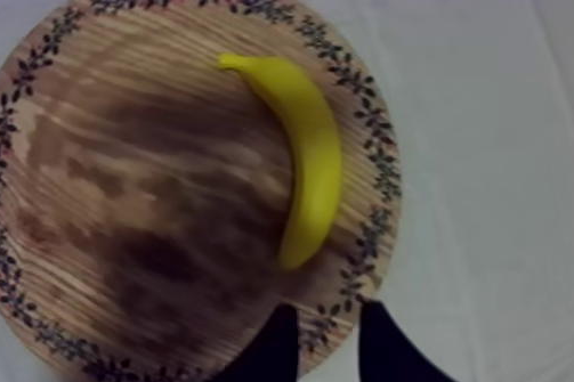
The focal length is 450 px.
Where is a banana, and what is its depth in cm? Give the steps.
Location: (310, 161)
Endpoints: (265, 56), (323, 242)
Apparent size = sqrt((323 - 265)^2 + (242 - 56)^2) = 195 px
Actual size ≈ 12.7 cm
Depth = focal length * actual size / apparent size = 450 * 12.7 / 195 = 29.3 cm
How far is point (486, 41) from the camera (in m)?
0.36
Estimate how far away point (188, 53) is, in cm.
27.4
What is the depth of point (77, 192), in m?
0.25
